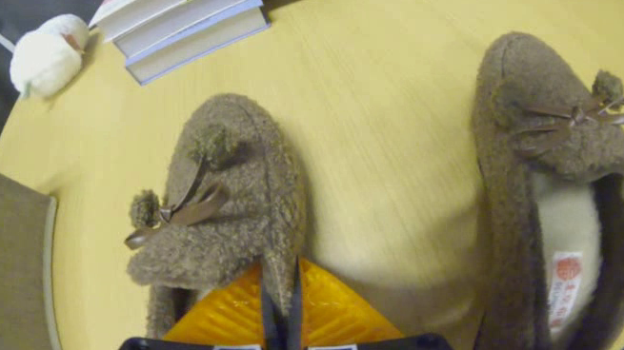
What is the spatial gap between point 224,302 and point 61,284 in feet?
0.726

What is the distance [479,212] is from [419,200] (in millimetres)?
37

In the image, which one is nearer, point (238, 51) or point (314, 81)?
point (314, 81)

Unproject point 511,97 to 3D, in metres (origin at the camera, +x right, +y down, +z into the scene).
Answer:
(0.099, -0.040, 0.127)

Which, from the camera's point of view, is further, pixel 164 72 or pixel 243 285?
pixel 164 72

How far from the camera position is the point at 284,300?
11.2 cm

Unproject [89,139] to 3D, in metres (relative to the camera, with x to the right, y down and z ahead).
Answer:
(-0.248, -0.040, 0.283)

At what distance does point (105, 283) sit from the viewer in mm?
190

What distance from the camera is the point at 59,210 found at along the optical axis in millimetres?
242

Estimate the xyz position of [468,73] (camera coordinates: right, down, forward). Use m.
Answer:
(0.124, -0.087, 0.210)

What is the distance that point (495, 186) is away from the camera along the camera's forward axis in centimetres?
13.0

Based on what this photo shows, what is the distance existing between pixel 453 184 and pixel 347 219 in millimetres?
67

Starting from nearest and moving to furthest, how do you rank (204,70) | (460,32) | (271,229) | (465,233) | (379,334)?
(379,334) → (271,229) → (465,233) → (460,32) → (204,70)

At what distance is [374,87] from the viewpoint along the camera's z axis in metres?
0.227

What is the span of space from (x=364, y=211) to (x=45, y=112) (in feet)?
1.640

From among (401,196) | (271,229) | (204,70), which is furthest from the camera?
(204,70)

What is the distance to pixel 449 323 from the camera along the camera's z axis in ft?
0.434

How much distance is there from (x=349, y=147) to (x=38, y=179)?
0.366 m

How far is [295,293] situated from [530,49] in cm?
19.5

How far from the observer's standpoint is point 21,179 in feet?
0.940

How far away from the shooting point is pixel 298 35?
28.4 centimetres

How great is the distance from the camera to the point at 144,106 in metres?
0.283

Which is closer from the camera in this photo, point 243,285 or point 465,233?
point 243,285
